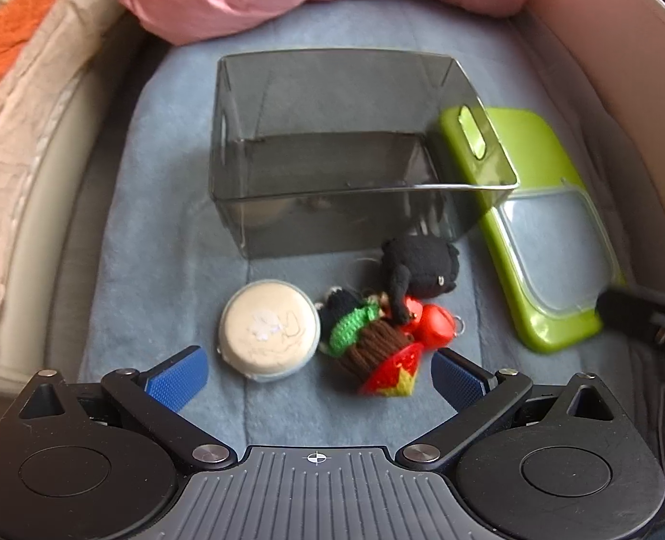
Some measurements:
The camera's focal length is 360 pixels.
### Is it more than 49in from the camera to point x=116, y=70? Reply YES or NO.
NO

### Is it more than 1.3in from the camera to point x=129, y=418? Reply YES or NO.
YES

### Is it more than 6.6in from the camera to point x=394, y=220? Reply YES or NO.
YES

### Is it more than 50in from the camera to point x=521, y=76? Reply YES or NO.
NO

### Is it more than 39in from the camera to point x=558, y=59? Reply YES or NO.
NO

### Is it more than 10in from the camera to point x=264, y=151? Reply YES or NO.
YES

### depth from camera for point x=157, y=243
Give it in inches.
about 15.7in

